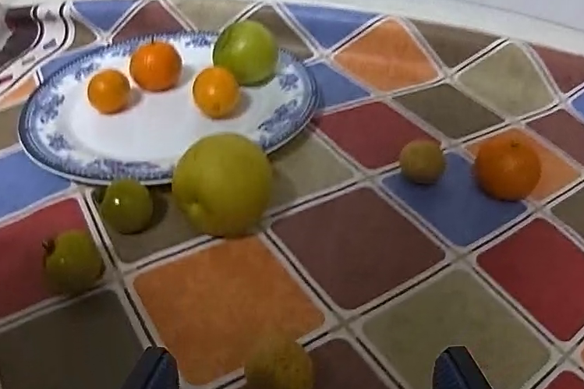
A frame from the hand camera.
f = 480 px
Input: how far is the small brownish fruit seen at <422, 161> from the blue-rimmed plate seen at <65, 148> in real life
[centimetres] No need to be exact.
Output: 22 centimetres
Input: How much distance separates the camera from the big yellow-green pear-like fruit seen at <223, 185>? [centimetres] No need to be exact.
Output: 22 centimetres
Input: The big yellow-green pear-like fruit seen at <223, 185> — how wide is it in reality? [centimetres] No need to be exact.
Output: 5 centimetres
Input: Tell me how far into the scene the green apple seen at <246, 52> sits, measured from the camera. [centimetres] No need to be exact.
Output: 33 centimetres
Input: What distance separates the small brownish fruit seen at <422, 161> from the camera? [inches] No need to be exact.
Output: 11 inches
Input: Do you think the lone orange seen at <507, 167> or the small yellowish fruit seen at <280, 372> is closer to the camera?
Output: the small yellowish fruit
